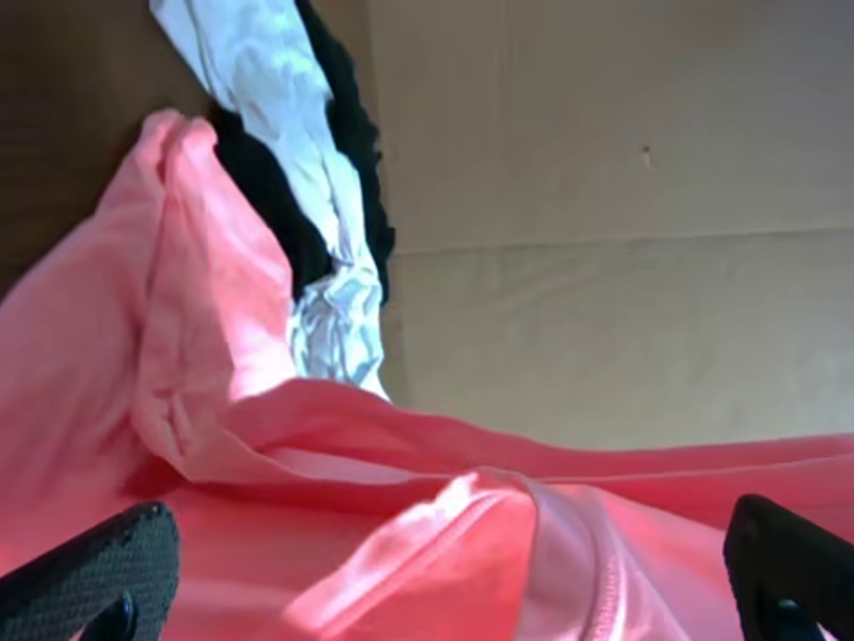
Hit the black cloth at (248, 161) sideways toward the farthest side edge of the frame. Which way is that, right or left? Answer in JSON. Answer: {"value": "right"}
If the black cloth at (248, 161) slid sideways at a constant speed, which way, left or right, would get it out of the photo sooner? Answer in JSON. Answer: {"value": "left"}
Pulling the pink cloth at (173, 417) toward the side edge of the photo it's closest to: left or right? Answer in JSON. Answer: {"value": "left"}
